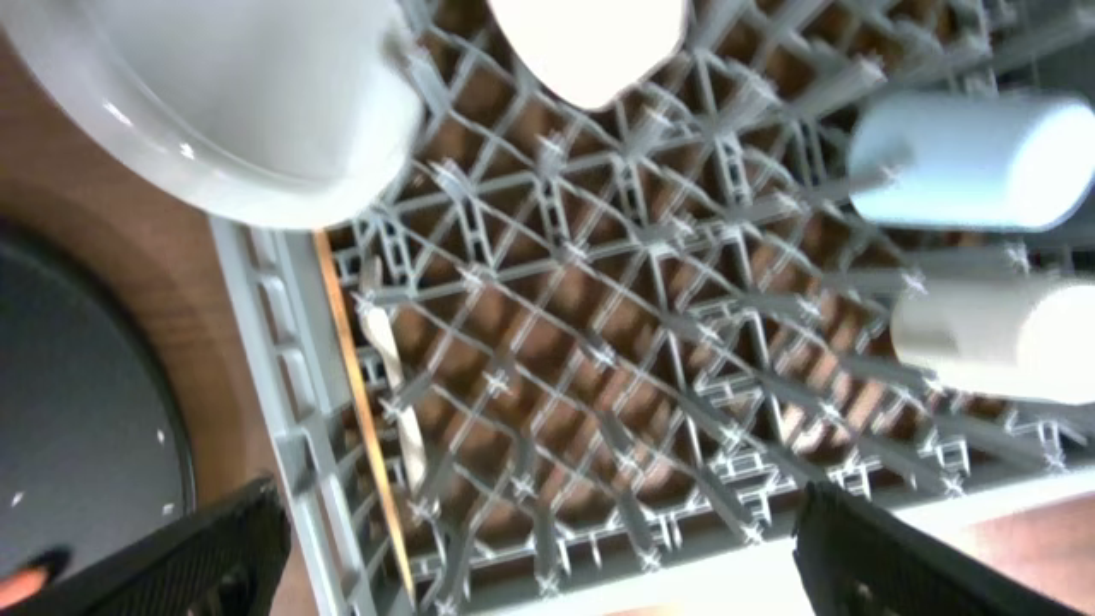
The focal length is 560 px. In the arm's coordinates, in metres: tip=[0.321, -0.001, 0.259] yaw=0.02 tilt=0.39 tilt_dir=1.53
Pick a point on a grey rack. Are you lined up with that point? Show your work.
Grey rack: pixel (659, 199)
Spot straight below the gripper: (533, 344)
Error right in the picture ≈ 0.078 m
Error up in the picture ≈ 0.093 m
Picture right, in the arm's axes = (cos(yaw), sin(yaw)) = (cos(0.02), sin(0.02)) = (1.000, 0.020)
Picture up, in the arm's axes = (-sin(yaw), cos(yaw)) = (-0.020, 1.000)
Move = error right · picture right + error up · picture up = 0.078 · (1.000, 0.020) + 0.093 · (-0.020, 1.000) = (0.076, 0.095) m
Goal = tip + move = (0.321, -0.001) + (0.076, 0.095) = (0.397, 0.094) m
Length of the move = √(0.076² + 0.095²) = 0.122 m
Lined up (within 0.02 m)? 0.122 ≥ 0.02, so no
